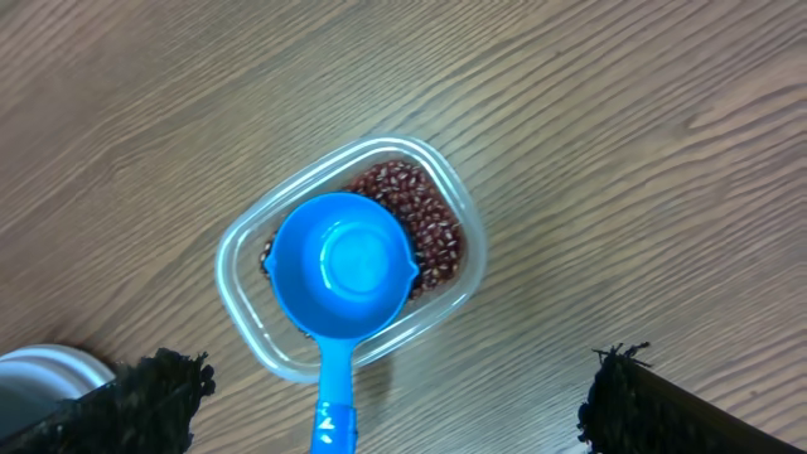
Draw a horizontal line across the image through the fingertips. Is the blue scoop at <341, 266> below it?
no

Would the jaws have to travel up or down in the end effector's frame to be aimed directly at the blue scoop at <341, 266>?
down

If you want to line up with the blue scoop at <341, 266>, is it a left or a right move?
left

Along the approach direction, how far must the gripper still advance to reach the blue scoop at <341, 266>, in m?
0.163 m

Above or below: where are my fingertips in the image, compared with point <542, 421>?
above

